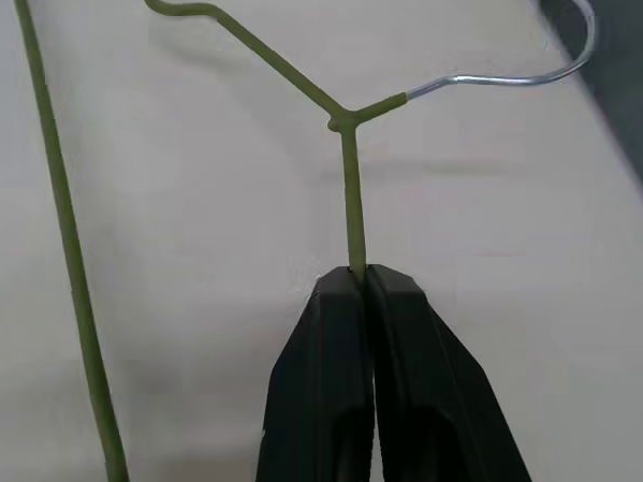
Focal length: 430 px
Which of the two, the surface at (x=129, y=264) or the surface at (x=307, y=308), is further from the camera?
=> The surface at (x=129, y=264)
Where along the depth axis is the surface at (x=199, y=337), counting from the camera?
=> About 11.9 cm
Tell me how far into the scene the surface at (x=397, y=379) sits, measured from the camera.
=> About 6.4 cm
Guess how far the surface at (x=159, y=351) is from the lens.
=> About 11.2 cm
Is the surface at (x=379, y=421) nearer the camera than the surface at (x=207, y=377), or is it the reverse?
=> The surface at (x=379, y=421)
